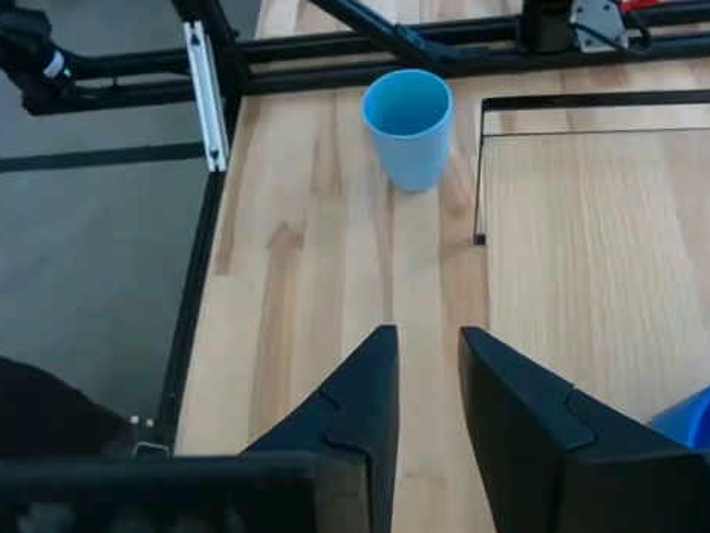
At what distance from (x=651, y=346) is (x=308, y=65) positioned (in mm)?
504

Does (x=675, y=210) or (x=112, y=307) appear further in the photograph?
(x=112, y=307)

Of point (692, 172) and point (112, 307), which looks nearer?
point (692, 172)

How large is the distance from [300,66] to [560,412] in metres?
0.611

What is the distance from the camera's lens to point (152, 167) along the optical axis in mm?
1751

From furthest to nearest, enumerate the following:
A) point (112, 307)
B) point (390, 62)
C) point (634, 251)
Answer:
1. point (112, 307)
2. point (390, 62)
3. point (634, 251)

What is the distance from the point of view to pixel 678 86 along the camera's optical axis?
1.645 ft

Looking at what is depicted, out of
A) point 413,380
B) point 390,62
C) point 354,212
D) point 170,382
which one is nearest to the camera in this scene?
point 413,380

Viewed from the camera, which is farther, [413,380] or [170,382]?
[170,382]

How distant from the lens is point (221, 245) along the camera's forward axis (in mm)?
522

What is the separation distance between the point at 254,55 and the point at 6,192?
1.660 m

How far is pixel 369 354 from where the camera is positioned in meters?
0.088

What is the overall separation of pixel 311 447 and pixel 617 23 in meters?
0.590

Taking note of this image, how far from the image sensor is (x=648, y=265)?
0.281m

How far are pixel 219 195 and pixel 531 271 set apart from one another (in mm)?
370

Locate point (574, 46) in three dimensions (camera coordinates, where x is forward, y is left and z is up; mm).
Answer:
(518, -237, 237)

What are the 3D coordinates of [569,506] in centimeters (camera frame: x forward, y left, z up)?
(5.9, -2.6, -2.9)

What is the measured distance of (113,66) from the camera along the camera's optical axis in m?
0.649

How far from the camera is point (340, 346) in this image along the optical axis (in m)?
0.449

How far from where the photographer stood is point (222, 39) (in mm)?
551

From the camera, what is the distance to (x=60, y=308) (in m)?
1.587

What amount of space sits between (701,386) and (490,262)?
0.130m

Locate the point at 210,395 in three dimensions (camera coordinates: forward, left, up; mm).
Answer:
(453, 127, -115)
